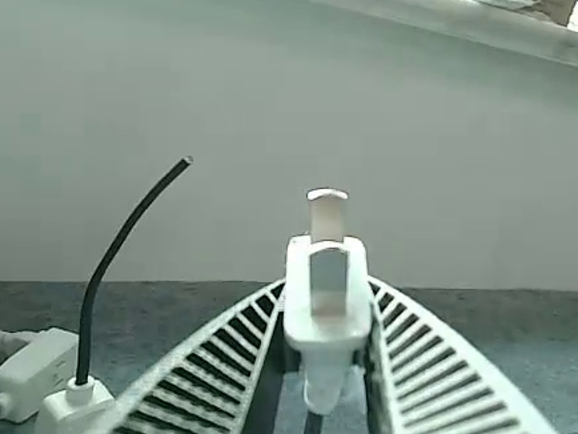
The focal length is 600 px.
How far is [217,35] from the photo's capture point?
439 millimetres

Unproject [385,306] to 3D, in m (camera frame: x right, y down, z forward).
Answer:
(0.020, 0.019, 0.124)

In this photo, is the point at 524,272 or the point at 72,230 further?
the point at 524,272

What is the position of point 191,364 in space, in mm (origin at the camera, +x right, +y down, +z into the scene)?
(-16, 25, 105)

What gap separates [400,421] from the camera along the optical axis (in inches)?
3.54

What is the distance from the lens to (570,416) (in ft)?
1.358

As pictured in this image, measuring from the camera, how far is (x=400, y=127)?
52.0 cm

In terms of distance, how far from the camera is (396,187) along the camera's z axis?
21.34 inches

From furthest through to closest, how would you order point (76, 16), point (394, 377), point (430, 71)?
point (430, 71)
point (76, 16)
point (394, 377)

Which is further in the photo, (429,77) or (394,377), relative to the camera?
(429,77)

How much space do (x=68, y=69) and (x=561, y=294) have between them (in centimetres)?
50.3

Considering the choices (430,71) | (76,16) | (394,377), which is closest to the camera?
(394,377)

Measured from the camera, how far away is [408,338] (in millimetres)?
109

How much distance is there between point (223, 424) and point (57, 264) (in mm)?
411

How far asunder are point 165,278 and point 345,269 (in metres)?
0.401

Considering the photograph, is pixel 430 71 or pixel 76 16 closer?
pixel 76 16

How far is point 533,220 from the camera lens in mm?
605

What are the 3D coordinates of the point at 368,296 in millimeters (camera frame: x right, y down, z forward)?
(17, 17, 125)

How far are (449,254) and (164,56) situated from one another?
326 mm

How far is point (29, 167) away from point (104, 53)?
0.312 ft

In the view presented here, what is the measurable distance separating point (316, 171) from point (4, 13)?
250 mm

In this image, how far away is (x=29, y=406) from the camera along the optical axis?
34.3 cm

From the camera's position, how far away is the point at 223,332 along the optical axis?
114mm
